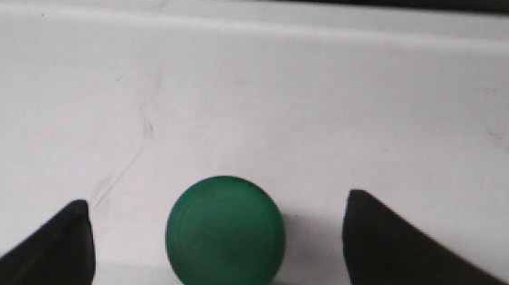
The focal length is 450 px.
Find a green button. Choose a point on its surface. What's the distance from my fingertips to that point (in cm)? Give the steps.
Where the fingertips would meet: pixel (225, 230), depth ≈ 11.7 cm
Green button: pixel (226, 240), depth ≈ 13.9 cm
Forward = object depth - fingertip depth = 13.9 - 11.7 = 2.2 cm
Right of the fingertips ≈ 0.1 cm
Down from the fingertips ≈ 1.0 cm
Distance = √(forward² + right² + down²) = √(2.2² + 0.1² + 1.0²) = 2.4 cm
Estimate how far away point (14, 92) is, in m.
0.250
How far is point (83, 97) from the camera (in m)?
0.246
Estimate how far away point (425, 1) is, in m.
0.261
